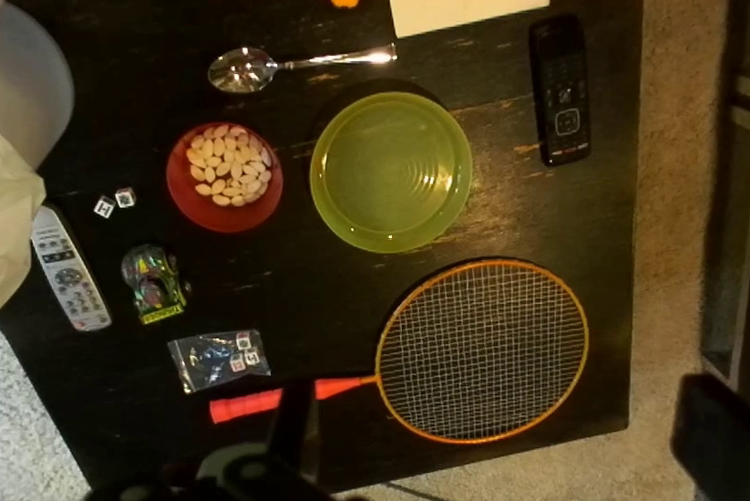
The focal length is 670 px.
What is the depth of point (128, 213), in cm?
76.1
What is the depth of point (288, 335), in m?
0.867
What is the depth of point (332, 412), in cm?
94.0
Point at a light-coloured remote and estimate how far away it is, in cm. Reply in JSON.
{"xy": [70, 279], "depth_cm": 78.9}
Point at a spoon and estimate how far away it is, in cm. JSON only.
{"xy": [244, 69], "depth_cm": 67.9}
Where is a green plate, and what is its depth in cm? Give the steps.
Position in the image: (390, 161)
Edges: (310, 172), (471, 172)
Size in pixels = 471 - 310 = 161 px
Actual size: about 18.5 cm
Distance = focal length * actual size / size in pixels = 670 * 18.5 / 161 = 77.0 cm
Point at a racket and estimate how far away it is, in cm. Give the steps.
Position in the image: (483, 343)
Edges: (404, 425), (559, 279)
Size in pixels = sqrt((559 - 404)^2 + (425 - 279)^2) = 213 px
Actual size: about 29.9 cm
Distance = focal length * actual size / size in pixels = 670 * 29.9 / 213 = 94.1 cm
